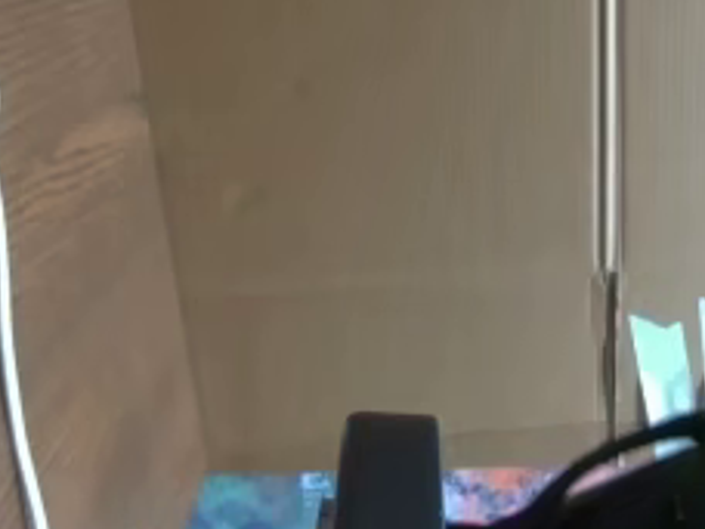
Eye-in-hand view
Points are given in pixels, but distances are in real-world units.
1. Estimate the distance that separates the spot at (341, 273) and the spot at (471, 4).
29.3 cm
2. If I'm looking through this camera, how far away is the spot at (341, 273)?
103.0 cm
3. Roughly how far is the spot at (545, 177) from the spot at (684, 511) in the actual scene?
77.2 cm
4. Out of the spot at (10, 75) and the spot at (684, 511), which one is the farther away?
the spot at (10, 75)
